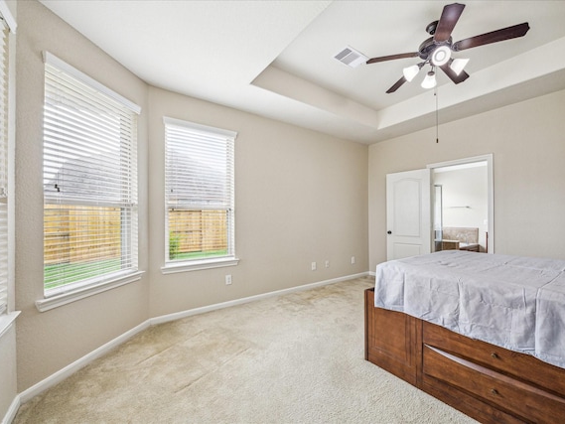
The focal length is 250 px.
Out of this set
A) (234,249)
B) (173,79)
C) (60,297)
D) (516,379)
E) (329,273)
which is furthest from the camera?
(329,273)

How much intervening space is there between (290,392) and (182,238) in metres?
2.04

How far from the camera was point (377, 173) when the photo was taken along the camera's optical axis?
494 cm

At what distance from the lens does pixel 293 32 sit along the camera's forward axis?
201 centimetres

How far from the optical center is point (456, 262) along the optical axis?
80.8 inches

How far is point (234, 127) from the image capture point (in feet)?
11.1

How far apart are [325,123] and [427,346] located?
3.16 metres

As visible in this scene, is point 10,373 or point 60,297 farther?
point 60,297

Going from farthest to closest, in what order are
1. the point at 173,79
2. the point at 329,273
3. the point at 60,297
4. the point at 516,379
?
the point at 329,273, the point at 173,79, the point at 60,297, the point at 516,379

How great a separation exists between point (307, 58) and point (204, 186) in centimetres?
188

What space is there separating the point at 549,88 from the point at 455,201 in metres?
4.03

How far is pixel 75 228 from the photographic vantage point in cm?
205

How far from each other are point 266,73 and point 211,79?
0.63 meters

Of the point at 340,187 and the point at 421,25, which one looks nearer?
the point at 421,25

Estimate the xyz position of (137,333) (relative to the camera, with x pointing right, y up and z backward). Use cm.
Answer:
(-147, -123, -258)

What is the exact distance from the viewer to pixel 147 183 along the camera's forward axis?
2763 mm

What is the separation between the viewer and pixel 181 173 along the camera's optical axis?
3018mm

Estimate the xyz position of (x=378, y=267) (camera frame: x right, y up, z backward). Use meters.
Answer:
(0.76, -0.44, -2.02)

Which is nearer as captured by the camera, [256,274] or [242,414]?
[242,414]

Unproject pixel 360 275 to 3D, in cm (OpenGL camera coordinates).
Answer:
(151, -122, -492)

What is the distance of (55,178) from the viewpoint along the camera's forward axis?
189cm

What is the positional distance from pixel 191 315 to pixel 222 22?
2.94m

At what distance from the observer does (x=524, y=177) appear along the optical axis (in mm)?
3211
